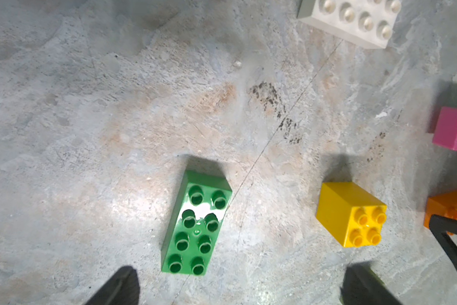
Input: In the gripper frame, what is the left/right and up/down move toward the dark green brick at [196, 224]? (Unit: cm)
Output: To line the gripper up with the dark green brick at [196, 224] in its own frame, it should move 3.0 cm left and 4.7 cm down.
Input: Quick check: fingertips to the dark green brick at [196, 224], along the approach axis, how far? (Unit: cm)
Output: The dark green brick at [196, 224] is 6.8 cm ahead.
